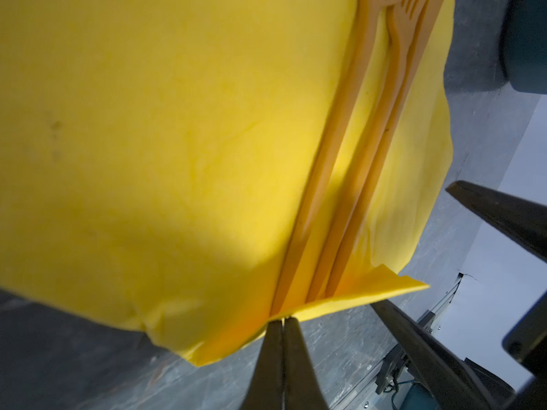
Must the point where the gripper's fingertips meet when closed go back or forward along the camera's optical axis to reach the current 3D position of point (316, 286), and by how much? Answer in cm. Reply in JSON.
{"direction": "forward", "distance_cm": 3.1}

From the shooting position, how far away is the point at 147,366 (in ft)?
0.276

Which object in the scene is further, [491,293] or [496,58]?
[491,293]

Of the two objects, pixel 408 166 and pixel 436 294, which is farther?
pixel 436 294

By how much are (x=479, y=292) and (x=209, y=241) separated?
0.758 metres

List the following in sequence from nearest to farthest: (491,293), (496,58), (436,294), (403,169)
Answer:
(403,169), (496,58), (436,294), (491,293)

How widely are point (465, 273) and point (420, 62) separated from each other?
67.6 cm

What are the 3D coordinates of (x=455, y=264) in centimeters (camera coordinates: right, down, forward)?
(36.2, 11.1, 45.1)

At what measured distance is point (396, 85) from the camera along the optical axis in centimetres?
10.6

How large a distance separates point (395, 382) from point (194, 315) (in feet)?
1.447

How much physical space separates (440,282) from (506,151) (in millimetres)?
242

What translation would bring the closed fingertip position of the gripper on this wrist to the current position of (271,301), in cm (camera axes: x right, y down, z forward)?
(-0.2, -0.7, 1.4)

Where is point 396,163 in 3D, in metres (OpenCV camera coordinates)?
(0.074, -0.024, 0.136)

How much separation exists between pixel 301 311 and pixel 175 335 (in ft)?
0.159

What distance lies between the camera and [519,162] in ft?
1.567

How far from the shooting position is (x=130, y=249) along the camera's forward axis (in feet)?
0.211

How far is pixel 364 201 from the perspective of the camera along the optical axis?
12.4 cm

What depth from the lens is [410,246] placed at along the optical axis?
197 mm

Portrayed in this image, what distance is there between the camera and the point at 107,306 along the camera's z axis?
0.219ft

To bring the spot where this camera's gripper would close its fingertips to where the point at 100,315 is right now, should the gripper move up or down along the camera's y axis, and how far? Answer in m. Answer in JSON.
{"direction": "up", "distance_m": 0.020}

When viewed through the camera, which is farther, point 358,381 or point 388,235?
point 358,381

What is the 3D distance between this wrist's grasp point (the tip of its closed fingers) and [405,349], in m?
0.064

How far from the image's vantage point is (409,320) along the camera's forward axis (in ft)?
0.404

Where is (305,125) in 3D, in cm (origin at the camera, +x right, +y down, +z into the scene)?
(1.2, -2.8, 8.5)

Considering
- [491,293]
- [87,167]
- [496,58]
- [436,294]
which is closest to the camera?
[87,167]

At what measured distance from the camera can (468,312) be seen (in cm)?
59.3

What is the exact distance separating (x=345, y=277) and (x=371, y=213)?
3.9cm
